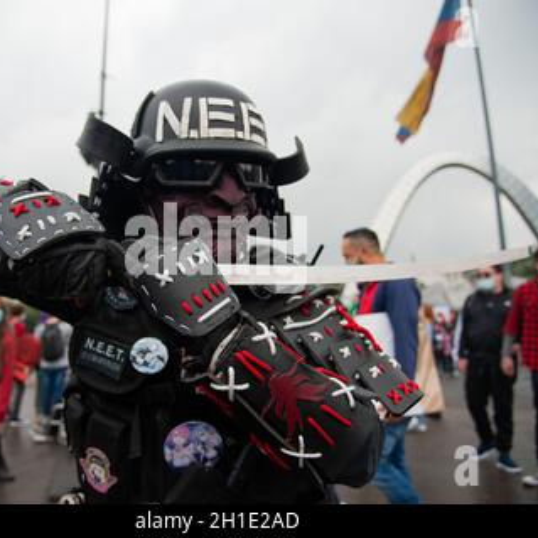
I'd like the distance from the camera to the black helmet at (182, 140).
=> About 0.900 meters.
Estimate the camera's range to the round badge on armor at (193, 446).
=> About 0.871 meters.
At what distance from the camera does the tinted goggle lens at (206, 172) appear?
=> About 0.911 meters.
